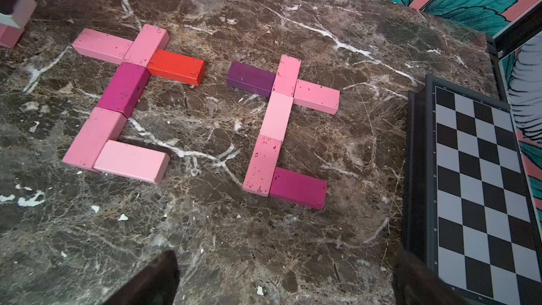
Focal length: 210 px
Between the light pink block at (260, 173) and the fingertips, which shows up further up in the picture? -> The light pink block at (260, 173).
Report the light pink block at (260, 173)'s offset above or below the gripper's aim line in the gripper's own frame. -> Down: 4.8 centimeters.
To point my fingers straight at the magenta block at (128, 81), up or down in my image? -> Up.
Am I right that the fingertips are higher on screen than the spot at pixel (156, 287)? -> Yes.
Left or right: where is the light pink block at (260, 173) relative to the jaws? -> Left.
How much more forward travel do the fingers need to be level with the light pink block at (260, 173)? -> 12.9 centimeters.
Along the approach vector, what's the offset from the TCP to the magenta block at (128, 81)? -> 18.4 centimeters.
